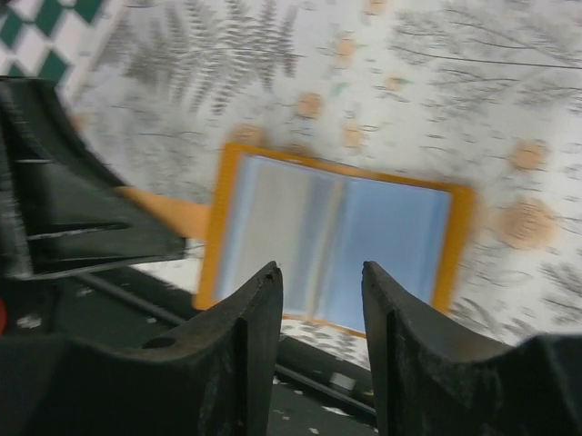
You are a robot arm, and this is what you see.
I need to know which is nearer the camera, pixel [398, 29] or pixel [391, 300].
pixel [391, 300]
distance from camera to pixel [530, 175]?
around 20.8 cm
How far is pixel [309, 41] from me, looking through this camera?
around 26.6 cm
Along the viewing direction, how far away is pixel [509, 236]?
around 21.3 cm
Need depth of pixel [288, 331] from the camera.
around 27.2 cm
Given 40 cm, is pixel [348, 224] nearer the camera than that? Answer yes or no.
yes
